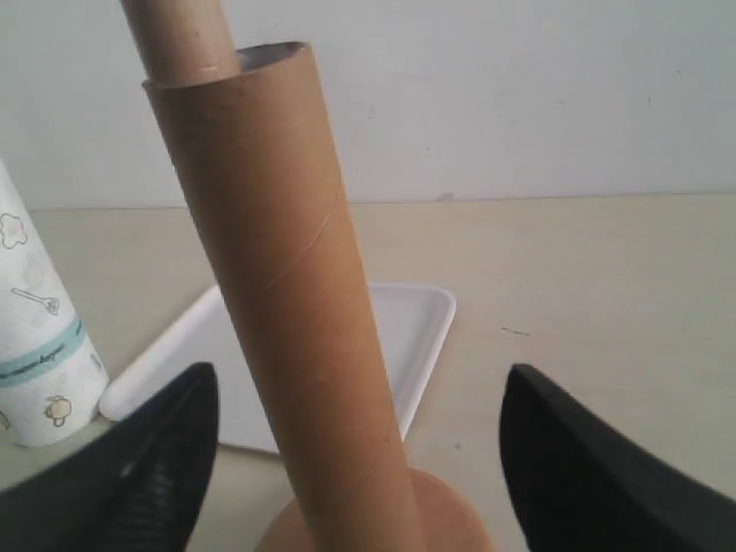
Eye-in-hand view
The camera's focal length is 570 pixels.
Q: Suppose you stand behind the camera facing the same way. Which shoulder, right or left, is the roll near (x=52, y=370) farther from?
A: Right
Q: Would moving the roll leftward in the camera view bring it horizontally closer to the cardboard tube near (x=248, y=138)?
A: No
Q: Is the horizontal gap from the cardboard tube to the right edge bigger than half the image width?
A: Yes
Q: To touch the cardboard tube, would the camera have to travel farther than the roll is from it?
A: No
